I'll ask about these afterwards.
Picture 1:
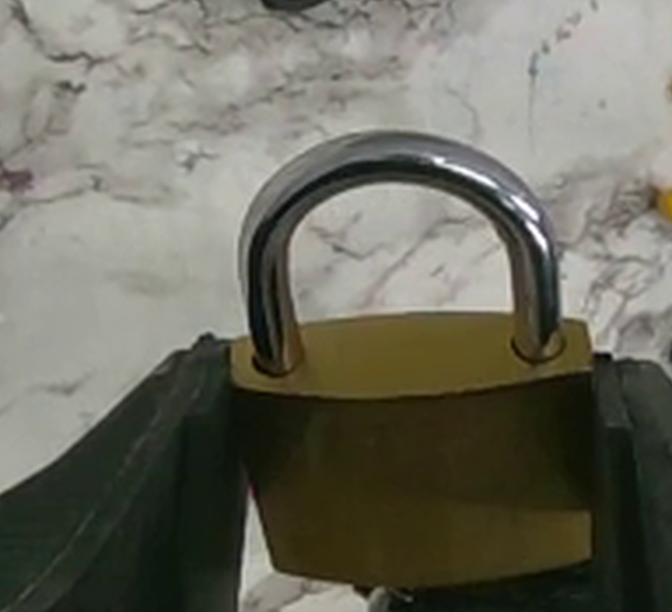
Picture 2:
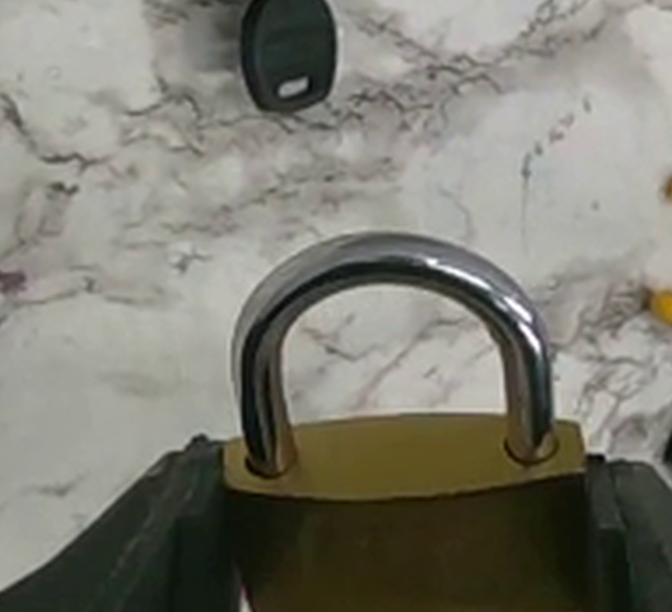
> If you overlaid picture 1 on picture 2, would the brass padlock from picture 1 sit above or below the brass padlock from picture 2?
above
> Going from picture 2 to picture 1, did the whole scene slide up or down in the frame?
up
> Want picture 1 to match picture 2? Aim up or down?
up
